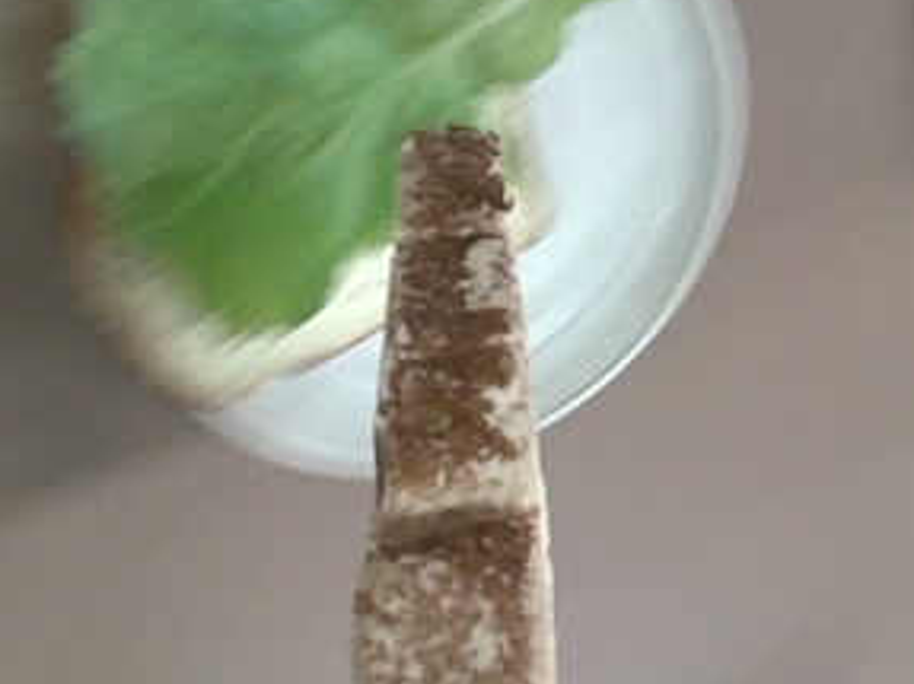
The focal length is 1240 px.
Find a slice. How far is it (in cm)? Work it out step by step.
Location: (450, 504)
Edge pixels: (355, 598), (552, 598)
Size in the image = 552 − 355 = 197 px
Real size ≈ 1.9 cm
Distance from the camera = focal length × real size / size in the image = 1240 × 1.9 / 197 = 12.0 cm
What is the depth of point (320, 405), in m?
0.391
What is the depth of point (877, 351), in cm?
53.4
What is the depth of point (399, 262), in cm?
15.7
